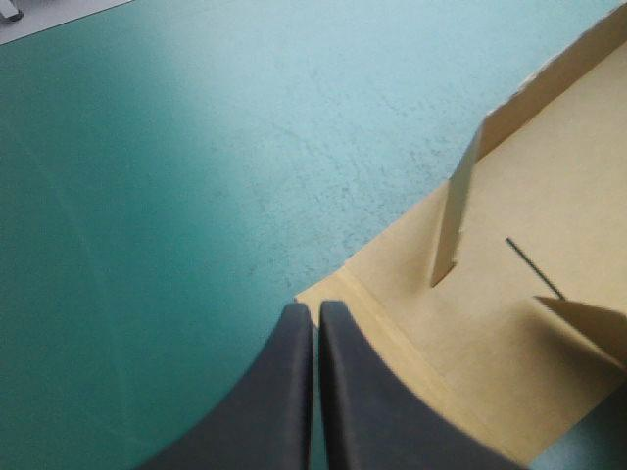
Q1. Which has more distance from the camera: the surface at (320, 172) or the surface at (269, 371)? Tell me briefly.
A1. The surface at (320, 172).

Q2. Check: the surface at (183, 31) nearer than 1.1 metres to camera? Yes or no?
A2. Yes

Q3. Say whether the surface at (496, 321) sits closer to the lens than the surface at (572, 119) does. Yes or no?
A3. Yes

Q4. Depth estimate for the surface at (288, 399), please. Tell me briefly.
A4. Estimated at 0.075 metres.

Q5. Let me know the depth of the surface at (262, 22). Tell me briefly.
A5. Approximately 0.518 metres.

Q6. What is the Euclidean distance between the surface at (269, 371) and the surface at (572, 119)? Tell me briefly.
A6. ~0.415 metres

